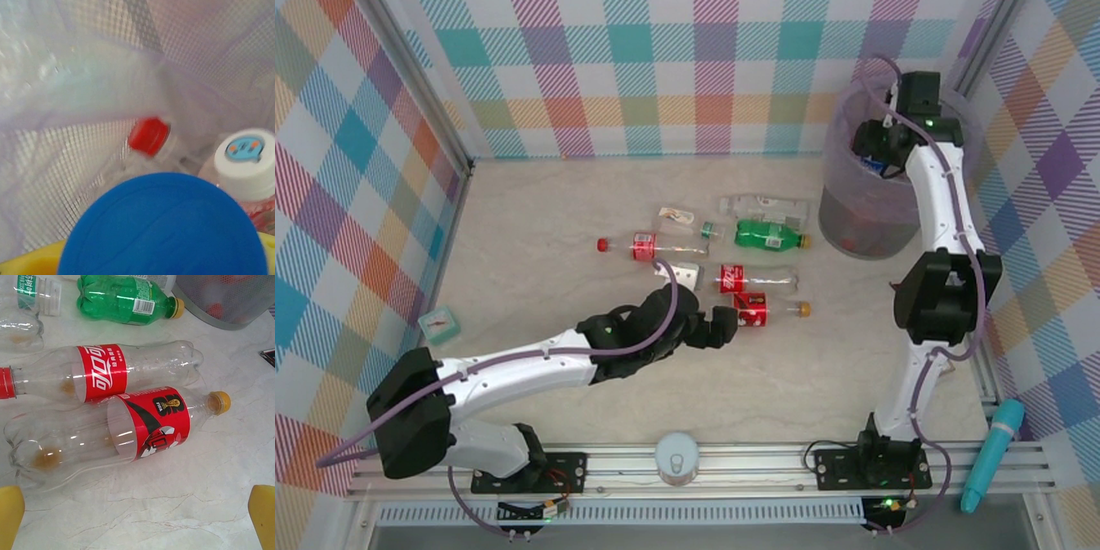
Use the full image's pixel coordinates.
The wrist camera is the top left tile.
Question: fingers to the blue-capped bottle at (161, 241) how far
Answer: 3.4 cm

